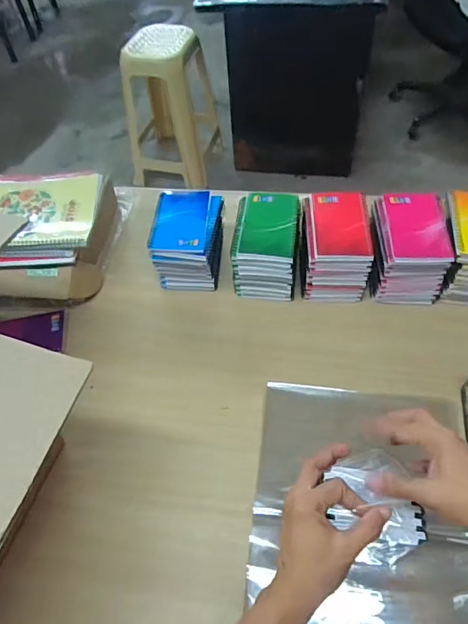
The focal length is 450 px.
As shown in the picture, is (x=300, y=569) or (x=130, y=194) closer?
(x=300, y=569)

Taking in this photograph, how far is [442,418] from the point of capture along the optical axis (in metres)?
0.583

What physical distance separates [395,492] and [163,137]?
8.862 ft

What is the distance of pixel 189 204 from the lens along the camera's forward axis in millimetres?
733

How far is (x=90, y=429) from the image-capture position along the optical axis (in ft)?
2.084

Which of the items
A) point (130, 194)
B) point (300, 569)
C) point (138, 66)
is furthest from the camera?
point (138, 66)

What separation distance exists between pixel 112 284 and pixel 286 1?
1708mm

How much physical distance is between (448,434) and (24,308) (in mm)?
664

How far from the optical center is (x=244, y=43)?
2098mm

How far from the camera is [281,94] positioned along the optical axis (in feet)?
7.454

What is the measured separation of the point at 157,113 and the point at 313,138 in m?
0.952

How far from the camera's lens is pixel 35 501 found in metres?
0.582

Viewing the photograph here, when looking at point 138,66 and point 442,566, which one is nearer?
point 442,566

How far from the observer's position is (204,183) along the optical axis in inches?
99.44

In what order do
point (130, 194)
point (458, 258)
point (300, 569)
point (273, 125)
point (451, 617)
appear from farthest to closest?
point (273, 125)
point (130, 194)
point (458, 258)
point (451, 617)
point (300, 569)

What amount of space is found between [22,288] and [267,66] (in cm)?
189.3

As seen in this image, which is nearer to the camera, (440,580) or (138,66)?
(440,580)

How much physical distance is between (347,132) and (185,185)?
0.903 meters

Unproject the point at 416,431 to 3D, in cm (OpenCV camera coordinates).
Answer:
(16.2, 10.6, 40.3)

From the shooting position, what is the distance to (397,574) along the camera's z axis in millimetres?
525

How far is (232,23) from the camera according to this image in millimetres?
2033

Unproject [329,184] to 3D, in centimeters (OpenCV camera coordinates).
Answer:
(55.8, -74.2, 265.0)

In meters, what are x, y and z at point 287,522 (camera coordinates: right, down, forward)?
(0.049, 0.192, 0.416)
